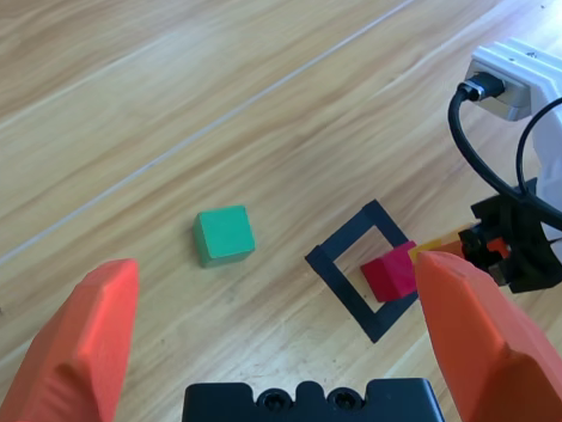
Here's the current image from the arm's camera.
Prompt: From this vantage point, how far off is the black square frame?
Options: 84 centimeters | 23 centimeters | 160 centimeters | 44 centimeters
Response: 44 centimeters

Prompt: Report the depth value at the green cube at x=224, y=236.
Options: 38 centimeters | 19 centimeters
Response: 38 centimeters

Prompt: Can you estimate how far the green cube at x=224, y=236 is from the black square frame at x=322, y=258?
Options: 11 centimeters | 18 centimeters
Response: 11 centimeters

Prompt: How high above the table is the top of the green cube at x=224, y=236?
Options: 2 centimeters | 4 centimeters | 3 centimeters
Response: 4 centimeters

